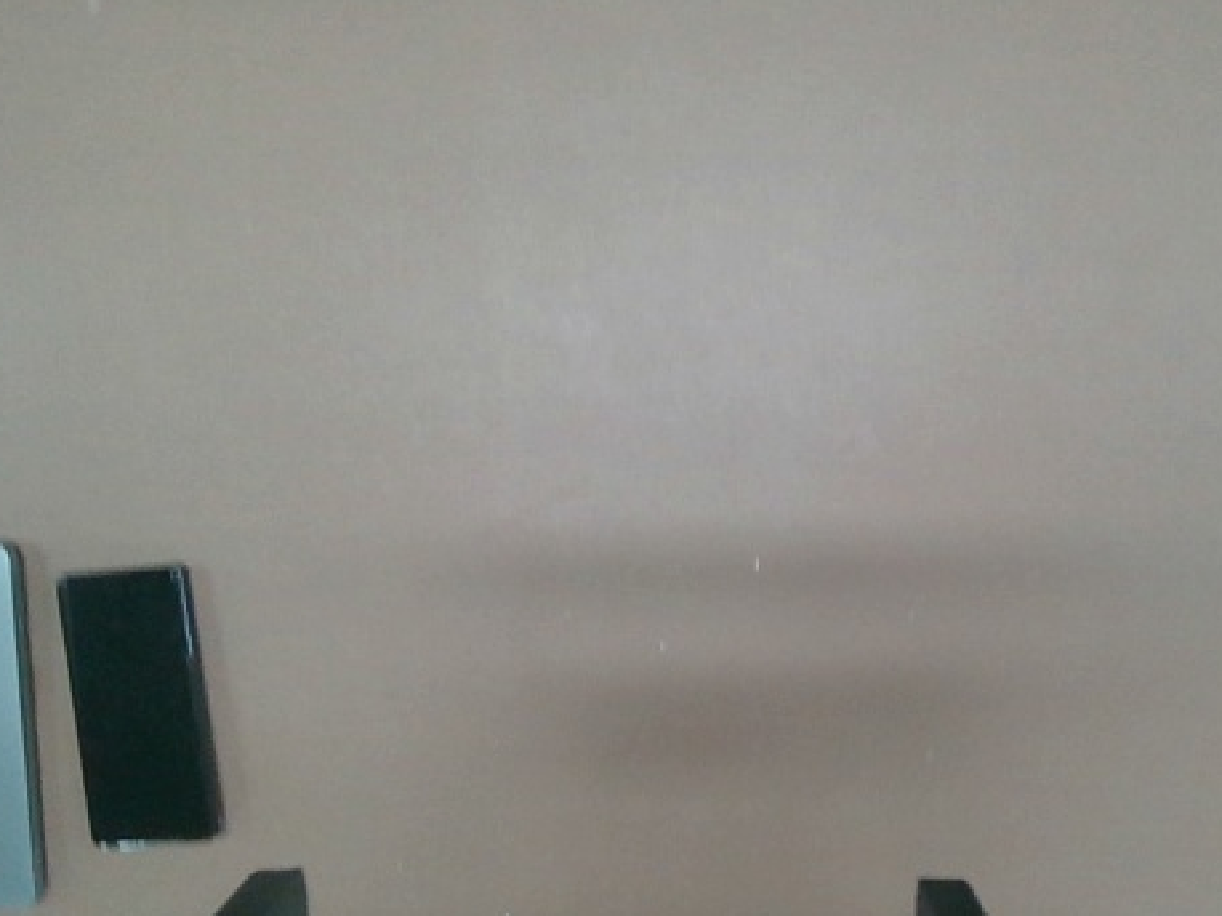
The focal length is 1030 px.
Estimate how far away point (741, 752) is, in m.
0.58
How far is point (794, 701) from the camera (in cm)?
57.5
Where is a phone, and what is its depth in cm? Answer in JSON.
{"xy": [131, 635], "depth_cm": 57.2}
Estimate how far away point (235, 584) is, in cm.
57.4
